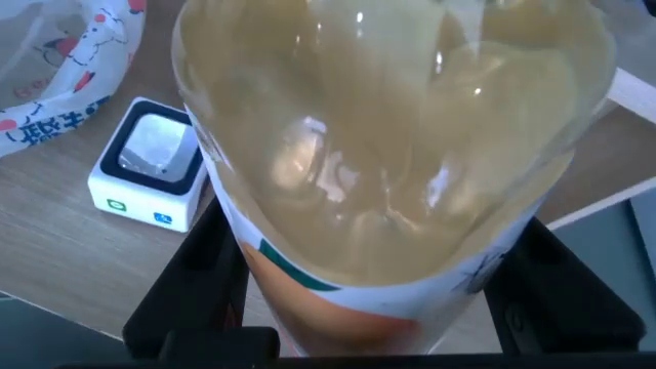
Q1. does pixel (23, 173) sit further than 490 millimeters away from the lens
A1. no

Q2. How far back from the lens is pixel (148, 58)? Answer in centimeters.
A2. 47 centimeters

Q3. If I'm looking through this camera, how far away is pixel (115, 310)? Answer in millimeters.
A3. 313 millimeters

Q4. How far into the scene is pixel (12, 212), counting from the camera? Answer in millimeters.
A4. 324 millimeters

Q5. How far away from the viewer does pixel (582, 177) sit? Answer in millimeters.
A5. 435 millimeters

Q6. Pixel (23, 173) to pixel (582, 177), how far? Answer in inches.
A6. 26 inches

